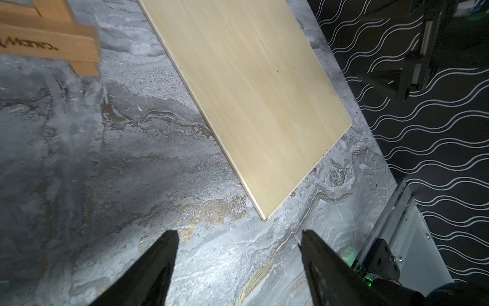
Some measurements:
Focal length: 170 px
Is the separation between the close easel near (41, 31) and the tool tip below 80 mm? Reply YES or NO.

NO

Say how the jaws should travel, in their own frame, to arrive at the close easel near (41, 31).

left 142 mm, then up 100 mm, then forward 80 mm

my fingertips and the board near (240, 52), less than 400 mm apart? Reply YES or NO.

YES

